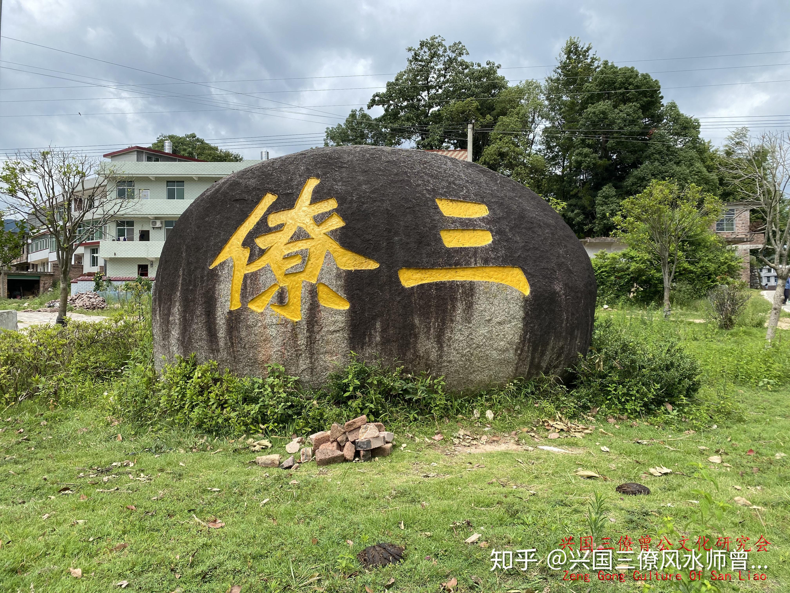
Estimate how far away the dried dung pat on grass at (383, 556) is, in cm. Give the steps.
Opposite edges: (357, 555), (402, 552)
True size ≈ 26.8 cm
Size in pixels = sqrt((402 - 357)^2 + (555 - 552)^2) = 45 px
Focal length ≈ 480 px
Distance from the camera = focal length * true size / size in pixels = 480 * 26.8 / 45 = 285.9 cm
